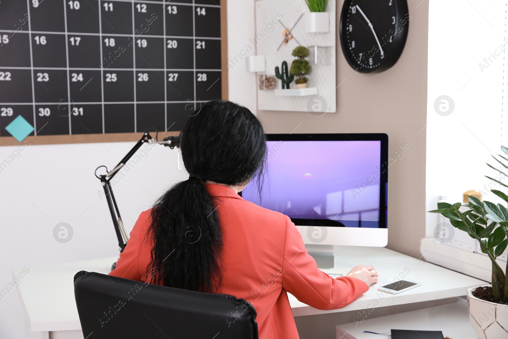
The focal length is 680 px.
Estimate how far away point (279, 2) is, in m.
2.96
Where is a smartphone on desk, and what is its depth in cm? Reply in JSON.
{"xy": [398, 287], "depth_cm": 201.4}
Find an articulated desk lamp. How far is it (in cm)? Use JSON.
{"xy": [114, 171], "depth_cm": 229.6}
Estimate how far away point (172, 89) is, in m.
3.09
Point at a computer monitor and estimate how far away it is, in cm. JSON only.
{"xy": [328, 186], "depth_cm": 222.9}
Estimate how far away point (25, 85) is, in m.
2.82
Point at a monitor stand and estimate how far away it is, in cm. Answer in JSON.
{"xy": [321, 255], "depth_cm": 227.1}
